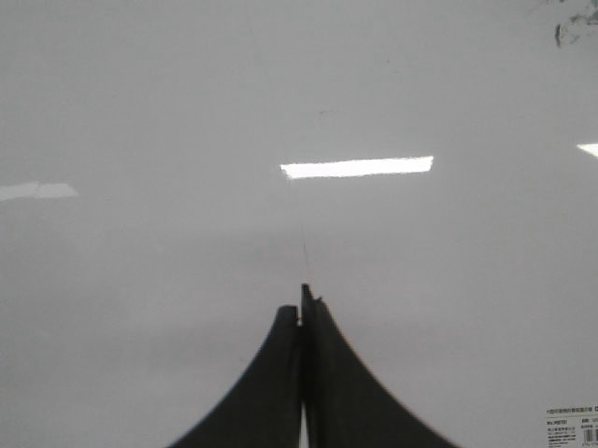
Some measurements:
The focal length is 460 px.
Q1. The small printed label @ (x=572, y=427) — depth (centimeters)? Return JSON.
A1. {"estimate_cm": 31.5}

Q2. To point the jaws dead-on at the small printed label @ (x=572, y=427), how much should they move horizontally and vertically in the gripper's own frame (centimeters)? Return JSON. Positive means right and down.
A2. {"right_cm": 18.4, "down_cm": 17.6}

